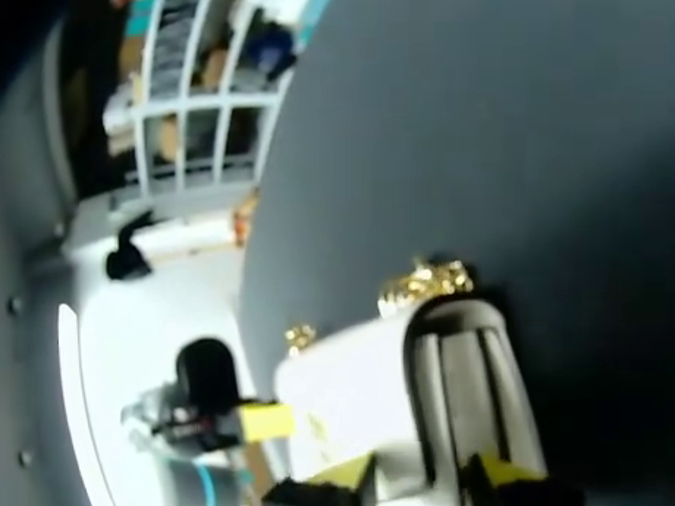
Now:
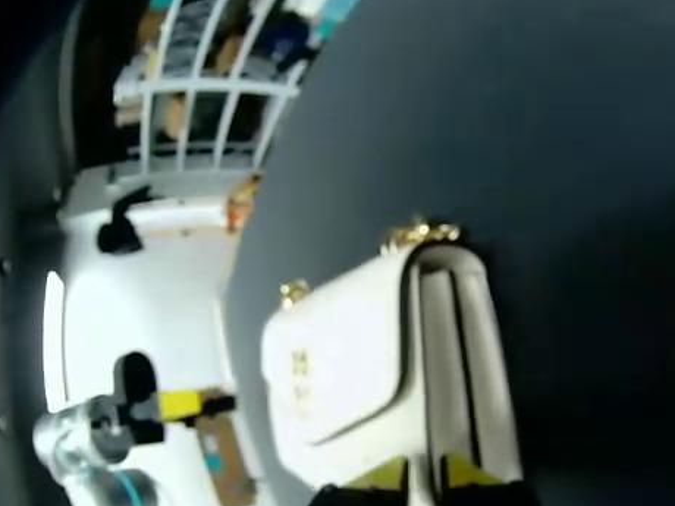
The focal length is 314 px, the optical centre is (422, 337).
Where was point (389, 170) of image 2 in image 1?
[382, 196]
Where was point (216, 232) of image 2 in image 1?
[224, 248]
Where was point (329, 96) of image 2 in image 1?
[310, 111]
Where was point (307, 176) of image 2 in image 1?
[299, 200]
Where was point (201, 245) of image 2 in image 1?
[211, 263]
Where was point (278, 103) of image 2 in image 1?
[271, 113]
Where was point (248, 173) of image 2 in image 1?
[250, 186]
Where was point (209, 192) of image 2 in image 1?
[213, 209]
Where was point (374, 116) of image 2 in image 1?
[359, 132]
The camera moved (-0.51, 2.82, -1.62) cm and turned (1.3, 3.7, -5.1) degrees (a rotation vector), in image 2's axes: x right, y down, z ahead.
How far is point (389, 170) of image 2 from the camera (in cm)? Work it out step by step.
In image 1: (382, 196)
Lens distortion: too large to triangulate
Depth ~ 17.6 cm
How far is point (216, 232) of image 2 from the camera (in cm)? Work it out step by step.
In image 1: (224, 248)
Lens distortion: too large to triangulate
Depth ~ 239.6 cm
